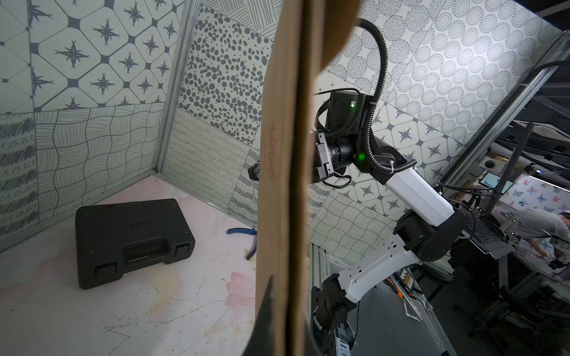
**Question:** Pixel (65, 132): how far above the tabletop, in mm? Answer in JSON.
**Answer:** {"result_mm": 213}

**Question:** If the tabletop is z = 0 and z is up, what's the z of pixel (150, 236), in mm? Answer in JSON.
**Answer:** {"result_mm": 66}

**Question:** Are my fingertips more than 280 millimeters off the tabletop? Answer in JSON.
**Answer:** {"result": true}

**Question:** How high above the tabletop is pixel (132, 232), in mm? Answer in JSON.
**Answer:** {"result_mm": 66}

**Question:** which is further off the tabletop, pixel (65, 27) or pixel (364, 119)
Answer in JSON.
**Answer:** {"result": "pixel (364, 119)"}

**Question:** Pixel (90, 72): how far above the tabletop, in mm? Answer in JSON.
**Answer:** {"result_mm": 346}

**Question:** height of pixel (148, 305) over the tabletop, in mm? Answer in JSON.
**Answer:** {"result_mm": 0}

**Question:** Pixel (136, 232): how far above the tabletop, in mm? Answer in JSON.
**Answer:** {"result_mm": 66}

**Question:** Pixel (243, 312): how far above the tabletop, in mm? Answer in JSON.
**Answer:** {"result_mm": 0}

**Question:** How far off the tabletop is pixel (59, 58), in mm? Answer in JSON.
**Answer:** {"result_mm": 366}

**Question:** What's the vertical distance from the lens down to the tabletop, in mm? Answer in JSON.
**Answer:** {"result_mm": 519}

